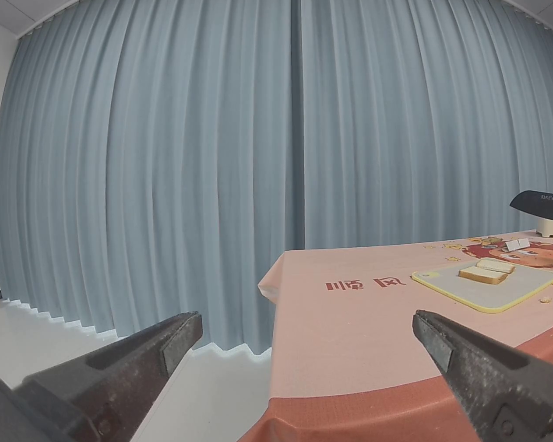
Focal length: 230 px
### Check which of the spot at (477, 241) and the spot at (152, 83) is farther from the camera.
spot at (152, 83)

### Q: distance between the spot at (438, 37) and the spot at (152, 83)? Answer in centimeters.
189.9

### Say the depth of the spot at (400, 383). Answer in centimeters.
15.2

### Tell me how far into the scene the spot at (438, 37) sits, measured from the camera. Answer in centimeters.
101.2

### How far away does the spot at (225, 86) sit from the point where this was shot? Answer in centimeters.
114.1

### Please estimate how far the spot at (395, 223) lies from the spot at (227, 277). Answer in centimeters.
97.8

